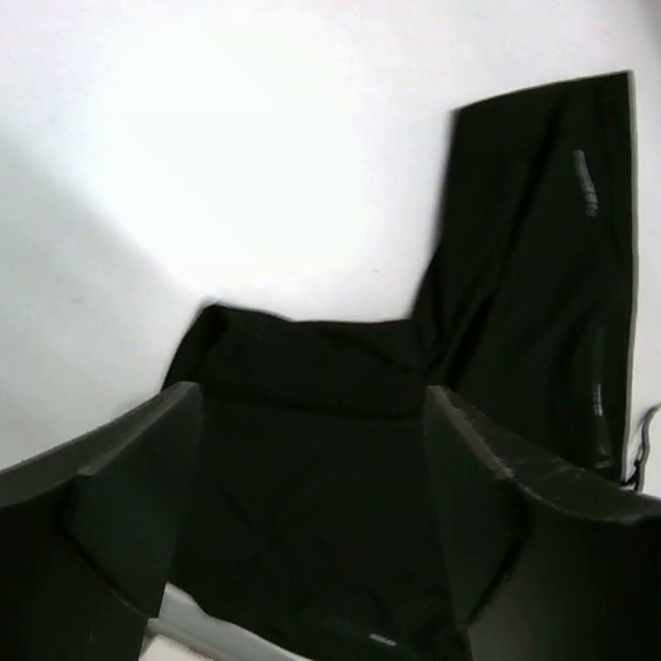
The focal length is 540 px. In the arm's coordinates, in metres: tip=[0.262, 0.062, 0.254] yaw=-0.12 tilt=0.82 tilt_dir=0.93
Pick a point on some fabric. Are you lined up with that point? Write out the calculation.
Fabric: pixel (310, 547)
Going straight down, the gripper lands at: (153, 299)
Gap right in the image: about 0.114 m
Gap up in the image: about -0.217 m
Image right, in the arm's axes = (cos(yaw), sin(yaw)) = (cos(-0.12), sin(-0.12)) = (0.993, -0.120)
Image up, in the arm's axes = (-sin(yaw), cos(yaw)) = (0.120, 0.993)
Move = gap right * image right + gap up * image up = 0.114 * (0.993, -0.120) + (-0.217) * (0.120, 0.993) = (0.087, -0.229) m
New position = tip + move = (0.262, 0.062) + (0.087, -0.229) = (0.349, -0.167) m
Length of the move = sqrt(0.087^2 + (-0.229)^2) = 0.245 m
Lined up (within 0.02 m)? 0.245 >= 0.02, so no
